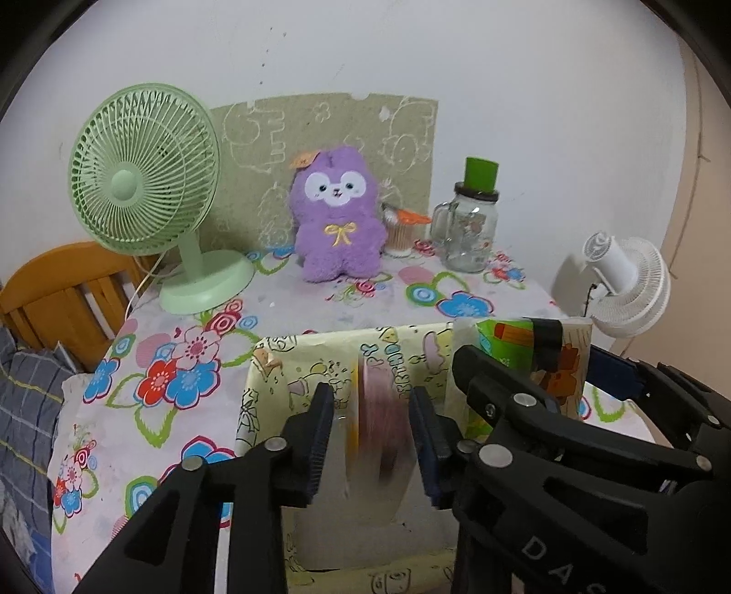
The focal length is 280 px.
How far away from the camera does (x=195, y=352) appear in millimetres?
291

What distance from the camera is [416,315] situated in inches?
13.96

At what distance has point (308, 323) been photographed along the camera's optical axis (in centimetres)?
33.9

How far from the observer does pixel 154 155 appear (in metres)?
0.181

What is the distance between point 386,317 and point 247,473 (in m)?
0.296

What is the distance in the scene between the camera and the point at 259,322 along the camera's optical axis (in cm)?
33.7

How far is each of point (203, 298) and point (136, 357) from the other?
0.133 meters

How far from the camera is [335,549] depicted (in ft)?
0.481

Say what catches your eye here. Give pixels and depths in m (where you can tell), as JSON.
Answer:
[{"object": "red-topped tissue pack", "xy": [378, 425]}, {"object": "yellow cartoon-print fabric bin", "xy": [292, 365], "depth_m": 0.187}]

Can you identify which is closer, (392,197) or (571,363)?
(571,363)

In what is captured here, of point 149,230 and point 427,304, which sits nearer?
point 149,230

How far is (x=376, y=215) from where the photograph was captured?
407 mm

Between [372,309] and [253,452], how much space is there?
29.7 cm

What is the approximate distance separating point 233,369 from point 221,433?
0.078 metres

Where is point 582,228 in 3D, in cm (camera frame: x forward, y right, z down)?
(57.9, 59.1, -25.1)

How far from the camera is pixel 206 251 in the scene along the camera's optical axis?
1.564 ft

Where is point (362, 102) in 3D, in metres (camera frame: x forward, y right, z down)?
(0.363, -0.009, -0.359)

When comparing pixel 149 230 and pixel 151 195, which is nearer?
pixel 151 195
